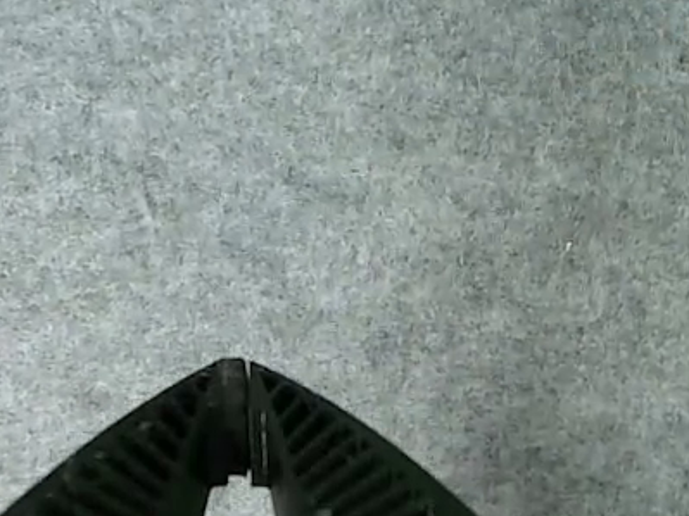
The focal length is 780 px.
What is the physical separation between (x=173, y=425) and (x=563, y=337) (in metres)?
0.179

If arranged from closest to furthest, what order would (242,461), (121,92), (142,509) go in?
(142,509) < (242,461) < (121,92)

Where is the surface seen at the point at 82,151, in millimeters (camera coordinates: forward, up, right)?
(241, 34, -83)

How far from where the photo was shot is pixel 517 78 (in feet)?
0.828

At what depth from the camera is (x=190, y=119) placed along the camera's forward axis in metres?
0.243

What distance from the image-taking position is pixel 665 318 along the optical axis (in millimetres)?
269

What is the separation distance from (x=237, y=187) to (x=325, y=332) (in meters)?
0.055

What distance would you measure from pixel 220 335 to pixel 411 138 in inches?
3.48

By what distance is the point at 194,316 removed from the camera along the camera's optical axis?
0.252 metres

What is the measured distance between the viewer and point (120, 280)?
0.811 feet

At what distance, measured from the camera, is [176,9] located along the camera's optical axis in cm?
23.8

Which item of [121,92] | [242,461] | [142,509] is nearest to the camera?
[142,509]

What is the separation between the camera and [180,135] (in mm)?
244

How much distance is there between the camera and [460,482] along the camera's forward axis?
26.9 cm

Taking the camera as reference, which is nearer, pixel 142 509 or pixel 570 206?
pixel 142 509

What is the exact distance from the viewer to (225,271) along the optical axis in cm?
25.0

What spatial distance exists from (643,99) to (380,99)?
83 mm

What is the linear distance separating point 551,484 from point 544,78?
0.134m

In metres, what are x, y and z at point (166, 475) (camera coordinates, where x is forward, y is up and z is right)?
(0.103, -0.029, -0.024)

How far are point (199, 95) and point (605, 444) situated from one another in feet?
0.579

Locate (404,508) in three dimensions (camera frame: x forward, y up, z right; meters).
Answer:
(0.096, -0.030, 0.007)

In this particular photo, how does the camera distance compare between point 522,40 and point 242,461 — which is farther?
point 522,40
